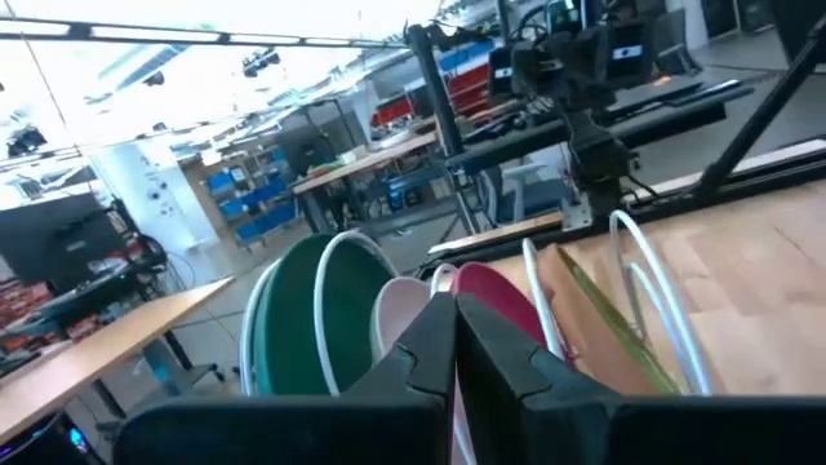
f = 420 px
- What's the depth of the large dark green plate near 349,273 in this frame? Roughly is fine.
- Somewhere near 34 cm.
- How much do the fingers need to go left or right to get in line with the large dark green plate near 349,273? Roughly is fine.
- It comes to 7 cm to the left.
